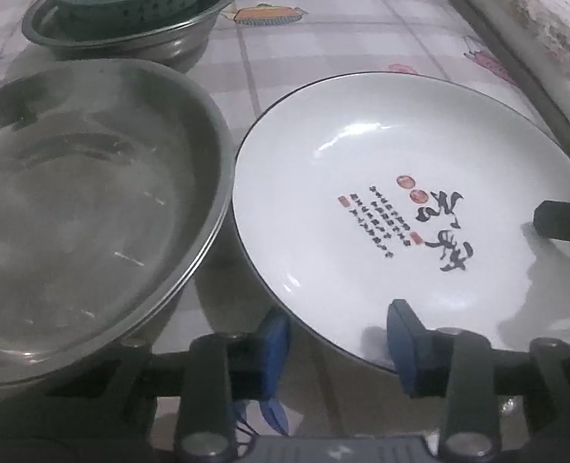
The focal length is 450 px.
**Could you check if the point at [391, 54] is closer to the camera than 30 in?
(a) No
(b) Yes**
b

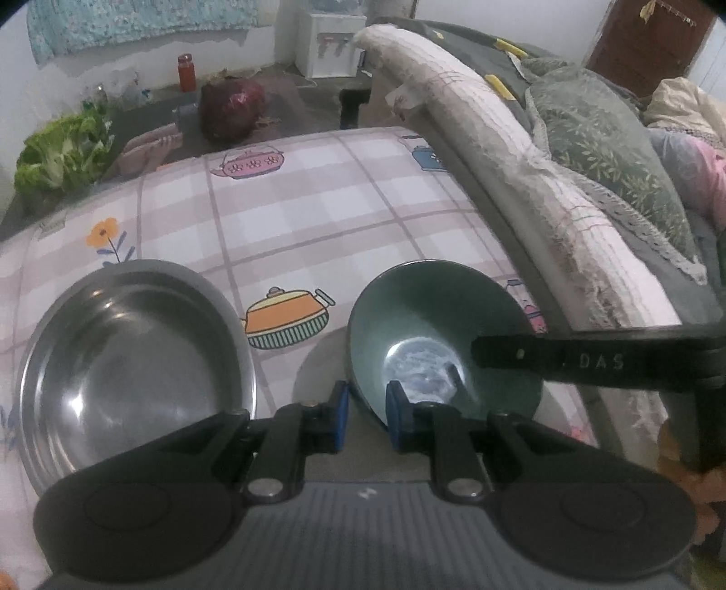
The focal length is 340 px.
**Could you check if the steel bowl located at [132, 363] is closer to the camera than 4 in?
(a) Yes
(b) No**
b

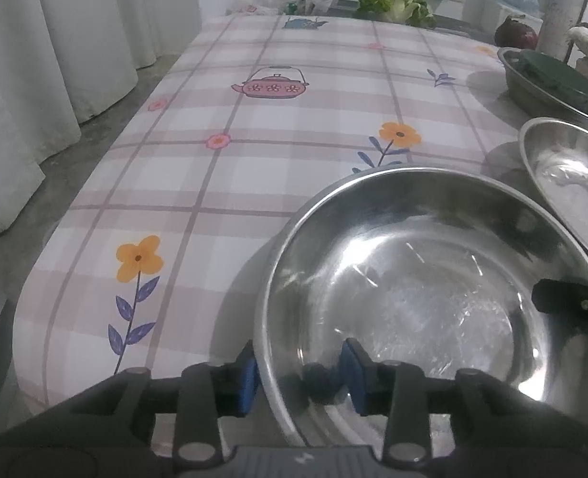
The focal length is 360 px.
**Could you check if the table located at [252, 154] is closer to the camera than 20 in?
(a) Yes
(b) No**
a

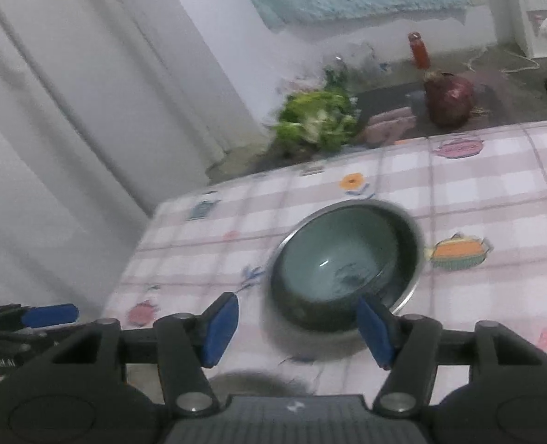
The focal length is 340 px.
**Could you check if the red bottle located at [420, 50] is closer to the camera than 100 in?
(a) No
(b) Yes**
b

